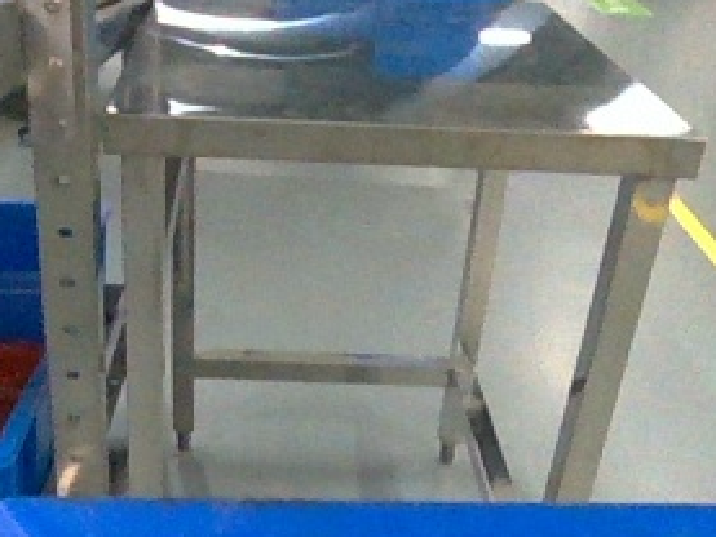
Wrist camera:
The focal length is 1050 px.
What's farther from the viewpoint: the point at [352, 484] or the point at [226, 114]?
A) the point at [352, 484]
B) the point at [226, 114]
A
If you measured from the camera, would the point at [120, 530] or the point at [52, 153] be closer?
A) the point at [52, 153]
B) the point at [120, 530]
B
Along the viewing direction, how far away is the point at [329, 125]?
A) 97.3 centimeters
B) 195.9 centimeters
A
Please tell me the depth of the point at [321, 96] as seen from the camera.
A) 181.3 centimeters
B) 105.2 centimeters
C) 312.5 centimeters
B
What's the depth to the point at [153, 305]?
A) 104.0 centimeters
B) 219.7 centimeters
A
